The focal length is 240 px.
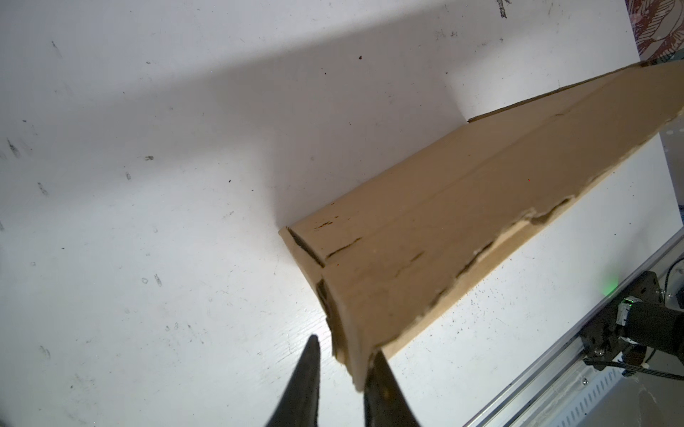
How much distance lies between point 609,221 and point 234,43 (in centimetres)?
62.6

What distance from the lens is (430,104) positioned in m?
0.317

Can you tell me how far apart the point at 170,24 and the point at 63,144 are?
0.467ft

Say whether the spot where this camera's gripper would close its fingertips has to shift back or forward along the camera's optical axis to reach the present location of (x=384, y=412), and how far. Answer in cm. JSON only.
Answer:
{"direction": "back", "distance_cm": 3.4}

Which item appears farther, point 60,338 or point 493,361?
point 493,361

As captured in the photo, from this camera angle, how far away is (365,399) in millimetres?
84

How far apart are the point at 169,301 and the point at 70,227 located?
103mm

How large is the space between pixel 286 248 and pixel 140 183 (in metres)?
0.150

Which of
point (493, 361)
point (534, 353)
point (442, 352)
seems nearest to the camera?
point (442, 352)

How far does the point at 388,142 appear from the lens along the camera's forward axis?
0.300 meters

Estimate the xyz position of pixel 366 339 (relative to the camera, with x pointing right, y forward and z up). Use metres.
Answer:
(0.009, 0.082, -0.042)

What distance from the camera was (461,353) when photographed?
1.074 feet

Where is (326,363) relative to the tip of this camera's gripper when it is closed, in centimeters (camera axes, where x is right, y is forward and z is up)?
(-1.5, 18.2, -11.6)

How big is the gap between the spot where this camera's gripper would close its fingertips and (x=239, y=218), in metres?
0.194

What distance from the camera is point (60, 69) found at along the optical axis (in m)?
0.213

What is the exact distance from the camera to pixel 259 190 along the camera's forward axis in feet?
0.845

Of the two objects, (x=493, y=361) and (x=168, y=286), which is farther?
(x=493, y=361)

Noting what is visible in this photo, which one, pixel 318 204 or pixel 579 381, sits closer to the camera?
pixel 318 204

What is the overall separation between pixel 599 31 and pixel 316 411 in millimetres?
657

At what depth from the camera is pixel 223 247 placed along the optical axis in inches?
9.75

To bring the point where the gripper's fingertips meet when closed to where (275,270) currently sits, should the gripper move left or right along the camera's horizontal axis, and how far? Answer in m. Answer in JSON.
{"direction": "left", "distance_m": 0.069}

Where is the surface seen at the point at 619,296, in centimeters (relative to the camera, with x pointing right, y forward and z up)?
(48.2, 41.5, -14.3)

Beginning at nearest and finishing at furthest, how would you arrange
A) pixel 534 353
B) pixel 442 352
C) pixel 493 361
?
pixel 442 352, pixel 493 361, pixel 534 353

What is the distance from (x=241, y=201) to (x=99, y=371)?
7.41 inches

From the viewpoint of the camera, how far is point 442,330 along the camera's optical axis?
0.319 meters

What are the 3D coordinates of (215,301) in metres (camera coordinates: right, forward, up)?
(-0.128, 0.245, -0.089)

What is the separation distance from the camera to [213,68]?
0.247 m
